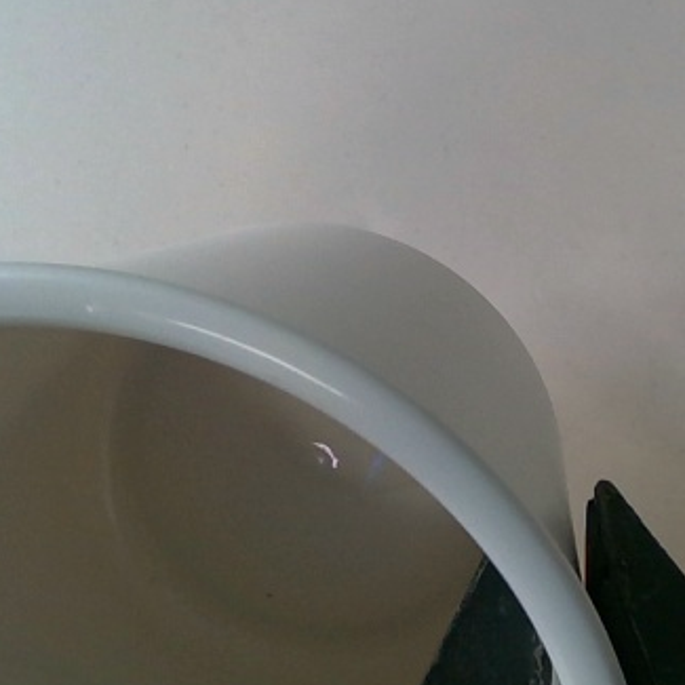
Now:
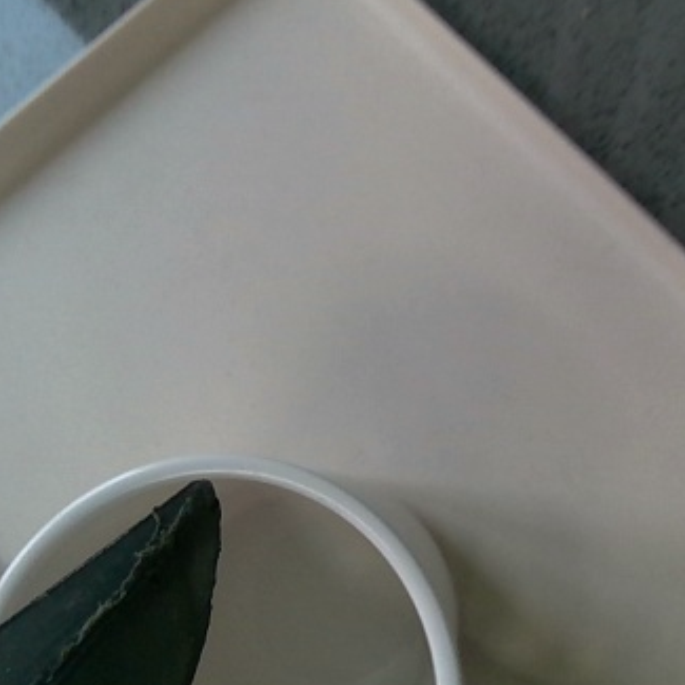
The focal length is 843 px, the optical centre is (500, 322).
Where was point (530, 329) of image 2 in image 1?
[563, 46]
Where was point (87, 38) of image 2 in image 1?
out of view
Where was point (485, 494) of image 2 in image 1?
[526, 261]
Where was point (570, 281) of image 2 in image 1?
out of view
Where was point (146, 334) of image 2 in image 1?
[77, 105]
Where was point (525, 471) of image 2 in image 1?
[574, 228]
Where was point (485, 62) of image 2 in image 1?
out of view
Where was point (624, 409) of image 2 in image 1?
out of view
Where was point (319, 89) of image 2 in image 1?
out of view
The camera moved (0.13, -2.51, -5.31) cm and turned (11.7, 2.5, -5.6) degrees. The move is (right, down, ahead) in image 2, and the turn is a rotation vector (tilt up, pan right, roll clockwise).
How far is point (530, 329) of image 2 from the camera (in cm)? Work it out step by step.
Same point in image 1: (563, 46)
Lens distortion: small
Corrected for the turn = (563, 46) rotated by (-11.7, -2.5, 5.6) degrees = (541, 233)
Shift in y = 233 - 329 = -96 px
Pixels from centre = 233 - 322 = -89 px
Depth = (focal length * move down - pixels from centre * move ahead) / shift = (843 * (-2.51) - (-89) * (-5.31)) / (-96) = (-2115.93 - 472.59) / (-96) = -2588.52 / (-96) = 27.0 cm
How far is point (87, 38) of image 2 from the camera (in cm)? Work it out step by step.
Same point in image 1: out of view, so can't triangulate
Depth by eye ≈ 28.3 cm
